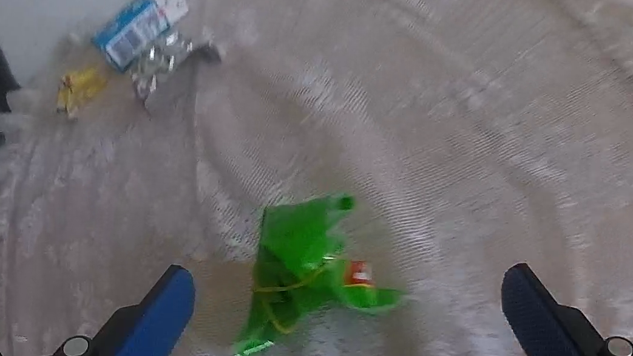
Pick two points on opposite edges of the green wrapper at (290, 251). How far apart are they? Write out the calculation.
Real span ≈ 5.0 cm
Edge pixels: (275, 205), (312, 313)
Span in the image = √((312 - 275)² + (313 - 205)²) = 114 px
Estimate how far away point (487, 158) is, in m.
0.190
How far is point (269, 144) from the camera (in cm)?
23.1
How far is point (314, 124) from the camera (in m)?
0.229
